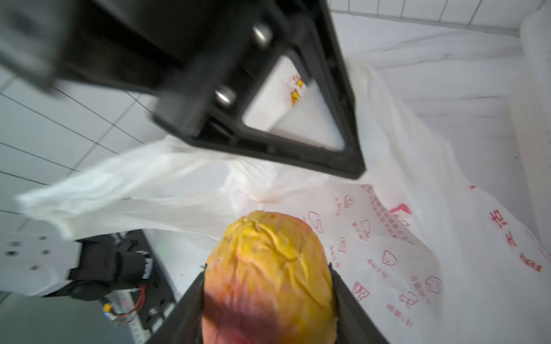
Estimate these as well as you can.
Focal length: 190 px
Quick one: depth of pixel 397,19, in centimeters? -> 44.1 cm
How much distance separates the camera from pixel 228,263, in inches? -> 3.1 in
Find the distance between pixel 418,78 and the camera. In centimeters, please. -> 36.3 cm
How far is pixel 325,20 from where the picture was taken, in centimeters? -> 7.1 cm
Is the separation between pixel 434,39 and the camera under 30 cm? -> nope
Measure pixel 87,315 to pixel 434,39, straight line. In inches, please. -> 35.7 in
